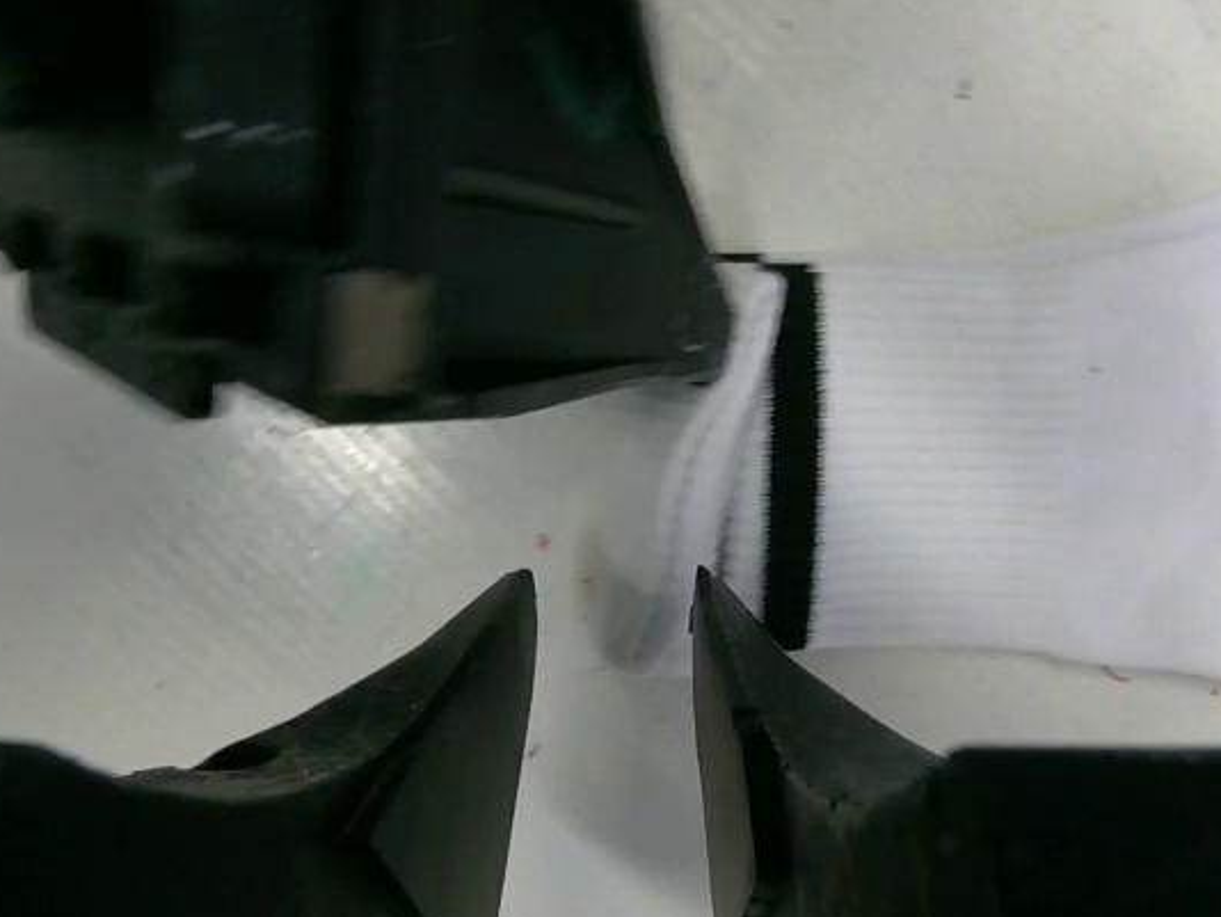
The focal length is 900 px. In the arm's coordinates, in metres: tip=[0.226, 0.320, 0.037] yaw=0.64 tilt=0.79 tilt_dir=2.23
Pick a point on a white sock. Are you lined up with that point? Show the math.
White sock: pixel (1084, 451)
Where the gripper would land, going straight down: (621, 569)
Offset right in the picture ~ 0.090 m
Offset up in the picture ~ 0.023 m
Picture right, in the arm's axes = (cos(yaw), sin(yaw)) = (cos(0.64), sin(0.64)) = (0.802, 0.597)
Picture up, in the arm's axes = (-sin(yaw), cos(yaw)) = (-0.597, 0.802)
Move = offset right * picture right + offset up * picture up = 0.090 * (0.802, 0.597) + 0.023 * (-0.597, 0.802) = (0.058, 0.072) m
New position = tip + move = (0.226, 0.320) + (0.058, 0.072) = (0.284, 0.392) m
Length of the move = sqrt(0.058**2 + 0.072**2) = 0.092 m
Lined up (within 0.02 m)? 0.092 >= 0.02, so no
